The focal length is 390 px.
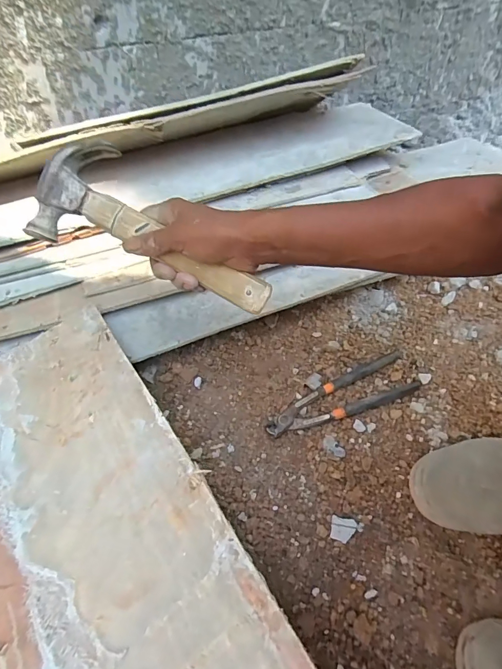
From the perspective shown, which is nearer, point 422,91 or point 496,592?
point 496,592

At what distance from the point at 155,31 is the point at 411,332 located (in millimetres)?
664

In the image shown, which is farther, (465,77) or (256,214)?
(465,77)

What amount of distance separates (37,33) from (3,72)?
8.9cm

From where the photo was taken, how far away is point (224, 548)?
34.3cm

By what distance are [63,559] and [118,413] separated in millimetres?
144

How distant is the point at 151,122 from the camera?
0.592 meters

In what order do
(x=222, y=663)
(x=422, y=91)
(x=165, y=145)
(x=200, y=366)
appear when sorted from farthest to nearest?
(x=422, y=91), (x=165, y=145), (x=200, y=366), (x=222, y=663)

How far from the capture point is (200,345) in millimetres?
585

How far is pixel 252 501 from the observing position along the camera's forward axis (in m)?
0.478

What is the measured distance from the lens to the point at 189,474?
0.384 meters

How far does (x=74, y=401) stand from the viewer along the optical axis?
45.2 centimetres

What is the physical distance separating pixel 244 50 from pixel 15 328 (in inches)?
25.29

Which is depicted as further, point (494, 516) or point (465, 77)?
point (465, 77)

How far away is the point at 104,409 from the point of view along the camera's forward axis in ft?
1.445

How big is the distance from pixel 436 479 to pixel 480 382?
19.4 centimetres

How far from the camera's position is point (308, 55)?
78.0 cm

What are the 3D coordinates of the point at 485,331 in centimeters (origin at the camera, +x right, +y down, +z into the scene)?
(37.2, -0.5, 61.6)

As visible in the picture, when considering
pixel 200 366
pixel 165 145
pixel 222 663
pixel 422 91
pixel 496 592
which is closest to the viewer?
pixel 222 663

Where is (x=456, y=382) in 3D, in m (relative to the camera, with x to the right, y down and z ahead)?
(0.298, 0.070, 0.564)

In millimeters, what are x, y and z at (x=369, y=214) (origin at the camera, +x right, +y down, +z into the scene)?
(109, -110, 357)

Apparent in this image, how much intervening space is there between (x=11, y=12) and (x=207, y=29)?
30.6 centimetres

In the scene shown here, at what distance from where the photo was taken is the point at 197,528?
35.4 cm
